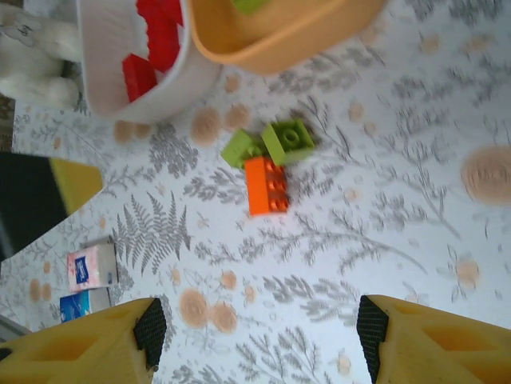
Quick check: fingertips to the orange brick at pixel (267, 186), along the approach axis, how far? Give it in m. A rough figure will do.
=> 0.17 metres
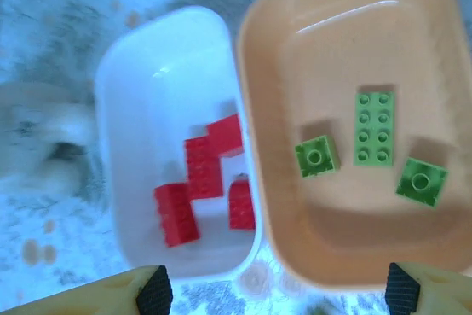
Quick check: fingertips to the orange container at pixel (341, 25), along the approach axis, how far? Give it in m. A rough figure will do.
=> 0.26 metres
